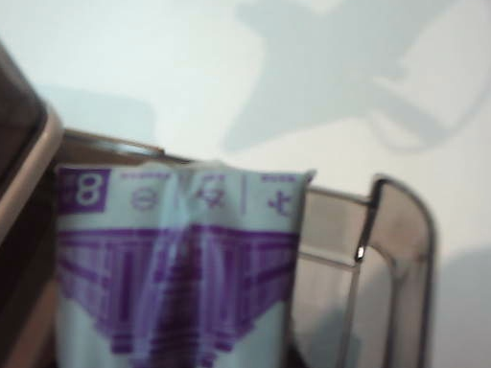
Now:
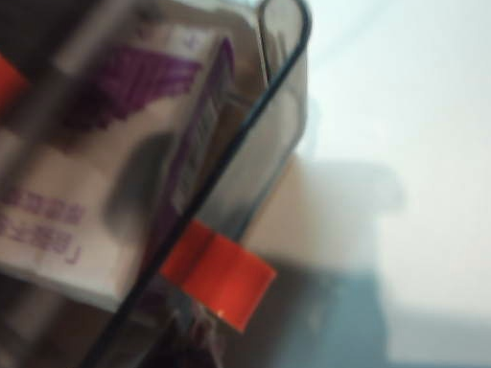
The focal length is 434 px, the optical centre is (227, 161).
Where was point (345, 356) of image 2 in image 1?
out of view
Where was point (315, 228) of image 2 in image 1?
hidden
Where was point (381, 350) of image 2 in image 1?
out of view
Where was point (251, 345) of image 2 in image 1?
out of view
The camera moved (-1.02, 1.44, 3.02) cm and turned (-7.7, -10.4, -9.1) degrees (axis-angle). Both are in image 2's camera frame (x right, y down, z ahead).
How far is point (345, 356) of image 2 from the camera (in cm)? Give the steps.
Same point in image 1: out of view, so can't triangulate
Estimated depth ≈ 19.2 cm
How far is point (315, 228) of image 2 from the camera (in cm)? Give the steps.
Same point in image 1: hidden, so can't triangulate
Estimated depth ≈ 22.1 cm
